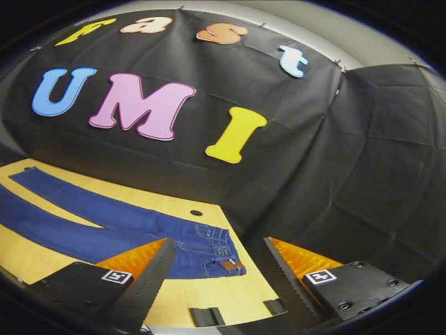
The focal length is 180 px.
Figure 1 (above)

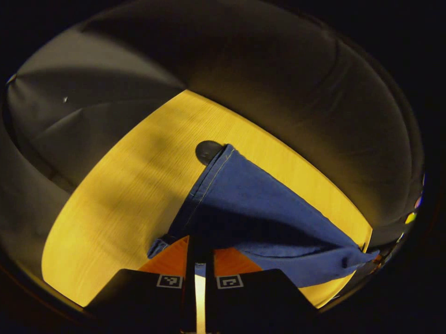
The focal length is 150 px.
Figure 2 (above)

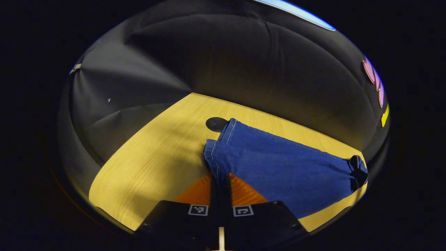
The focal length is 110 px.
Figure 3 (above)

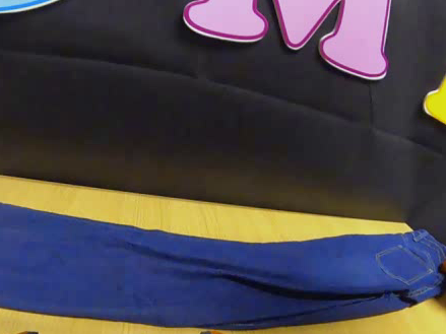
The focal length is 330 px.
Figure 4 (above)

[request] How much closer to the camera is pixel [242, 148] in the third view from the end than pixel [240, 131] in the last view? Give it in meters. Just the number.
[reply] 0.239
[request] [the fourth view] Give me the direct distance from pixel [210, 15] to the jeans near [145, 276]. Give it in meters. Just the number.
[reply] 0.386
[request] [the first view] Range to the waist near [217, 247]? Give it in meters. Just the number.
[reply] 0.527
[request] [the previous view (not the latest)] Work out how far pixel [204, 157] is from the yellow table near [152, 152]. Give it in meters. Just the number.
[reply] 0.087
